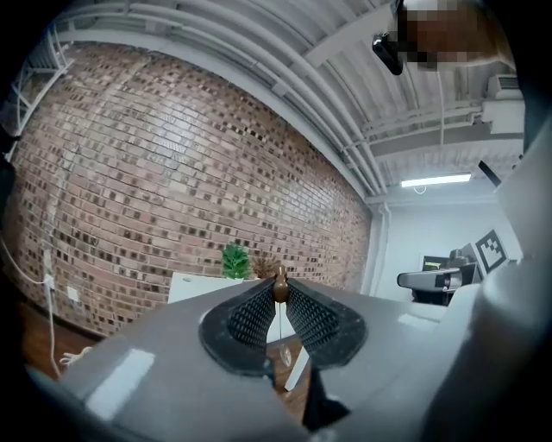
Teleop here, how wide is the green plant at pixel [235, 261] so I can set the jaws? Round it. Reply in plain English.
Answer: I'd estimate 0.16 meters.
